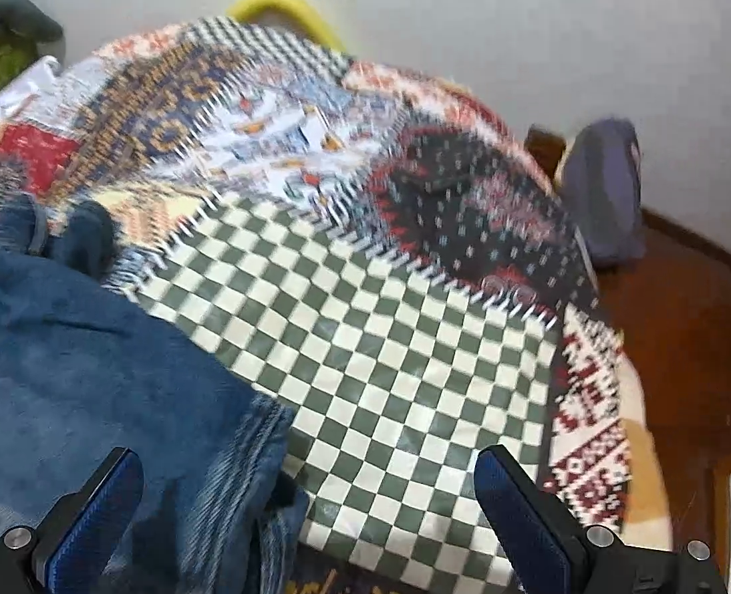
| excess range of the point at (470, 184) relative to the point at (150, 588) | 28.5 cm |
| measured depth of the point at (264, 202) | 28.6 cm |
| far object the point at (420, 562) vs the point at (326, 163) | The point at (326, 163) |
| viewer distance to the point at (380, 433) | 22.8 cm |
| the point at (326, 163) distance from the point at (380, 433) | 22.7 cm |
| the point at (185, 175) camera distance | 30.4 cm |
